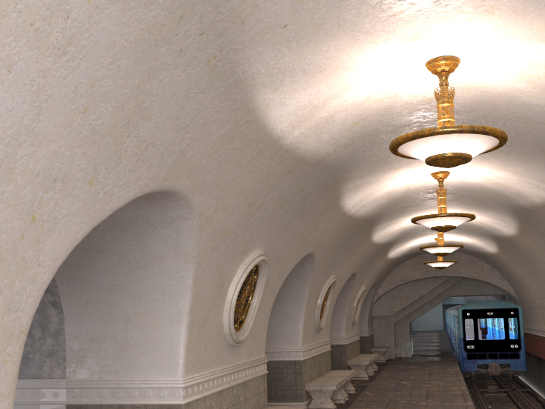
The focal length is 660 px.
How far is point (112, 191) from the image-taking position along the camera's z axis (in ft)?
14.9

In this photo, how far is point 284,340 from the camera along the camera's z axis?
1246cm

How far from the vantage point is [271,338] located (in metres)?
12.5

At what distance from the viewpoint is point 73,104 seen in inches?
145

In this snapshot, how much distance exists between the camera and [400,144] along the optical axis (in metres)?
5.56

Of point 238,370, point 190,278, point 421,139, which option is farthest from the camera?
point 238,370

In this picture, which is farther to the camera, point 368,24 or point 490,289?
point 490,289

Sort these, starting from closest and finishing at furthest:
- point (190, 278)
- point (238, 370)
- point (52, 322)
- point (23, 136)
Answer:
point (23, 136)
point (190, 278)
point (52, 322)
point (238, 370)

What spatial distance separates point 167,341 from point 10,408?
9.10 feet

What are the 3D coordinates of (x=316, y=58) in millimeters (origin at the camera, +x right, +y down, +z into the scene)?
(348, -1140, 5153)

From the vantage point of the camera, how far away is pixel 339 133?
7.12 m

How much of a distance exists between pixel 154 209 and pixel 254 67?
5.82 feet

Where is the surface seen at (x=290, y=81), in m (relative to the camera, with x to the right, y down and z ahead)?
(0.14, -0.99, 5.32)

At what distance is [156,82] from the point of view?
13.6ft

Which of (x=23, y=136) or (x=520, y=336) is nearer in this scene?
(x=23, y=136)

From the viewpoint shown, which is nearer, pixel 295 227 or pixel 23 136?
pixel 23 136

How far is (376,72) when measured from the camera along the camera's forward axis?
583 centimetres

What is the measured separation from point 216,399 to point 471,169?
5294 mm

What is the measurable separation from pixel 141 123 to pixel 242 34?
88 cm

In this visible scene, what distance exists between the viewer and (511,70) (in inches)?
232

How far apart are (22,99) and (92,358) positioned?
4.17 m

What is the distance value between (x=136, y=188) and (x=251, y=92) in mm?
1160

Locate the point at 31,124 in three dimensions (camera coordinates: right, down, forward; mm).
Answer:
(-1255, -414, 3507)
